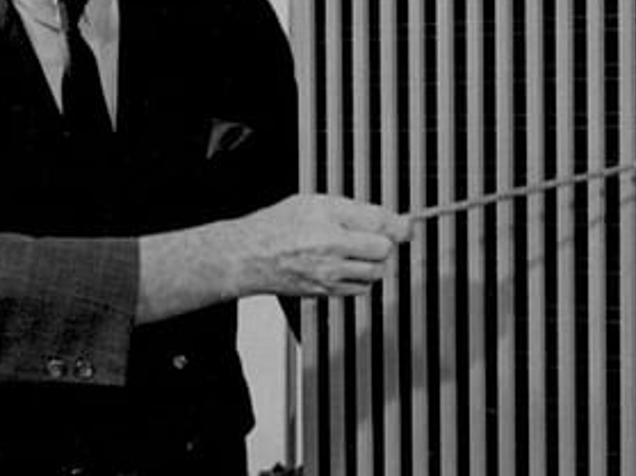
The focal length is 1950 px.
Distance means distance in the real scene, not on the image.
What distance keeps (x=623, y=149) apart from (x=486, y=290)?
0.38 m

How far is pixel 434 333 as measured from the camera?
3561 millimetres

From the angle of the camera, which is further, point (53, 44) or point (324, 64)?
point (53, 44)

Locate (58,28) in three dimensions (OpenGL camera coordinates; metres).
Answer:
(-0.61, 0.49, -4.54)

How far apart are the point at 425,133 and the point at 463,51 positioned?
6.4 inches

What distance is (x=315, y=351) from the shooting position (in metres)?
3.67

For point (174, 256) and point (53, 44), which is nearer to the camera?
point (174, 256)

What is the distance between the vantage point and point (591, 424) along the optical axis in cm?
337

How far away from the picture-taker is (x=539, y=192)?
3372mm

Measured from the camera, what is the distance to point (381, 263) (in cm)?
328

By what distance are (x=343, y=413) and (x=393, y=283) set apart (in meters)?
0.27

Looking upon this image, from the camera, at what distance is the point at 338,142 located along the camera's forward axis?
11.8 feet

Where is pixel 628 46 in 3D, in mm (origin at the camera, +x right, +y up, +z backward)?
(521, 321, -3257)

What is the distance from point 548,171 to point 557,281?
0.19 metres

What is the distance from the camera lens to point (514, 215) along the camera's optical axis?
3.42 meters

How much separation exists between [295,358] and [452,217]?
1961 millimetres

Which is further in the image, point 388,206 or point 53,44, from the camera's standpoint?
point 53,44

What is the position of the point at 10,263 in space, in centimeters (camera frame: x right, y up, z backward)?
(-50, -4, -319)

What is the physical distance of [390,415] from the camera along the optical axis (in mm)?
3600

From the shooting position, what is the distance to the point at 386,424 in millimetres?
3608
